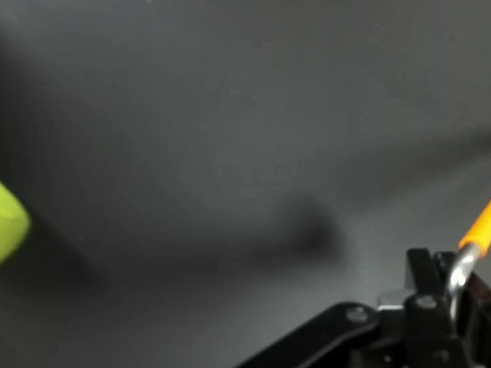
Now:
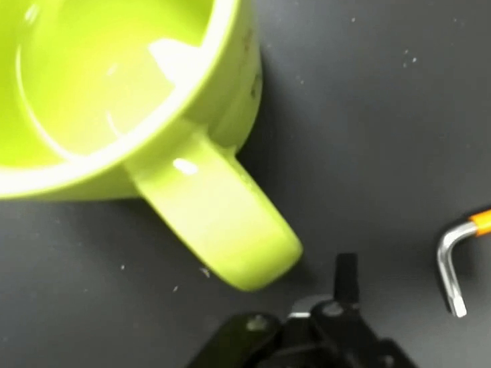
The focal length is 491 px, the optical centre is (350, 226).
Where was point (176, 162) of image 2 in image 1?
out of view
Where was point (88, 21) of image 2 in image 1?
out of view
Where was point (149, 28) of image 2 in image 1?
out of view
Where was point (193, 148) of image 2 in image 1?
out of view
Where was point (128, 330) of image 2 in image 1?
out of view
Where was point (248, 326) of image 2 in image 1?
on the gripper
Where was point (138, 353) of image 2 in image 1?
out of view
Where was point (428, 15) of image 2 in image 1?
out of view
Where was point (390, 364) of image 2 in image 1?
on the gripper
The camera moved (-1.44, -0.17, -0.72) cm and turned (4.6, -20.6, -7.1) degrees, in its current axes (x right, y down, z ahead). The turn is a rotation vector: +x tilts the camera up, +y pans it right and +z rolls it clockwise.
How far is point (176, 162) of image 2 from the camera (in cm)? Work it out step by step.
In image 1: out of view, so can't triangulate
Depth ≈ 9.9 cm
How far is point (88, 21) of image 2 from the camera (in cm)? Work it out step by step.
In image 1: out of view, so can't triangulate
Depth ≈ 16.5 cm
